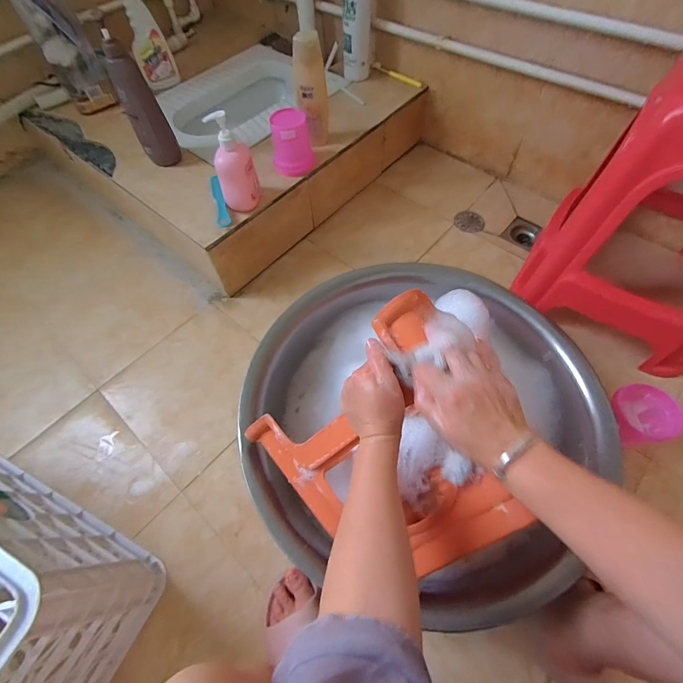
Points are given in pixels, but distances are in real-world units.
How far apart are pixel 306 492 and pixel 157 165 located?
0.837 metres

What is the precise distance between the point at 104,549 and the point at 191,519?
126 mm

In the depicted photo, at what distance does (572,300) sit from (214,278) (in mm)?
775

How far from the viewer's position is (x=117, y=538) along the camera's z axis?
23.00 inches

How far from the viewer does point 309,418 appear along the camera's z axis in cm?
67.3

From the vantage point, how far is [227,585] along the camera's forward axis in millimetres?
560

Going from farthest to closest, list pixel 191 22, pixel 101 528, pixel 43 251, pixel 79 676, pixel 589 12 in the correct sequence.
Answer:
pixel 191 22, pixel 43 251, pixel 589 12, pixel 101 528, pixel 79 676

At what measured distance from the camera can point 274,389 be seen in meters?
0.603

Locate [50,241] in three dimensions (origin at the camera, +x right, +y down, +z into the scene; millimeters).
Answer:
(-885, -306, 1065)

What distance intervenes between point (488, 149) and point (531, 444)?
101.0 centimetres

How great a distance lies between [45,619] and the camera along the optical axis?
1.198 ft

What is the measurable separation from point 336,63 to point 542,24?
0.555 meters

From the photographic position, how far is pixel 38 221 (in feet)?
3.515

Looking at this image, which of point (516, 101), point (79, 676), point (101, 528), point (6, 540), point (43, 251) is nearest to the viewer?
point (6, 540)

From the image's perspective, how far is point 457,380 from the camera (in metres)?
0.327

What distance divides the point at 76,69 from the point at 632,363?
1.496 metres

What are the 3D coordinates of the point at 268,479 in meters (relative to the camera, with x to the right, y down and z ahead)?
(-0.105, 0.198, 0.503)

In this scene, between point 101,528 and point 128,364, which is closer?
point 101,528

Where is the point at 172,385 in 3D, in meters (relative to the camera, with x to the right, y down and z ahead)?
(-0.358, 0.094, 0.742)

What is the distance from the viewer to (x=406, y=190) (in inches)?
40.81

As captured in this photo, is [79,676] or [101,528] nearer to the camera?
[79,676]

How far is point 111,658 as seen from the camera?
0.508m

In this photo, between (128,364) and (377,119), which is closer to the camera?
(128,364)
